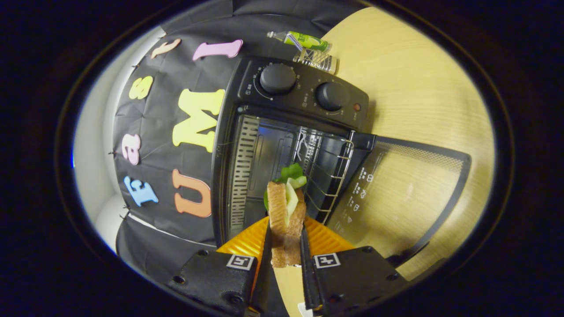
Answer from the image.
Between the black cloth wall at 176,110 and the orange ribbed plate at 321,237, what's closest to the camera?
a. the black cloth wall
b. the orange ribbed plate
b
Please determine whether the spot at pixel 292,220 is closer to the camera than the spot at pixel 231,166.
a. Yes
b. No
a
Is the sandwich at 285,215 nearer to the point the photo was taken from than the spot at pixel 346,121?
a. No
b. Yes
b
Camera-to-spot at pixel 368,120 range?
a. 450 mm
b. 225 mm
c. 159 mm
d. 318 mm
c
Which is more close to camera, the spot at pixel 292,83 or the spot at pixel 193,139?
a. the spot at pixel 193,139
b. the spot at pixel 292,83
b
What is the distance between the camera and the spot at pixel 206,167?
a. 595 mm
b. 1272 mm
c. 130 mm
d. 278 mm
a
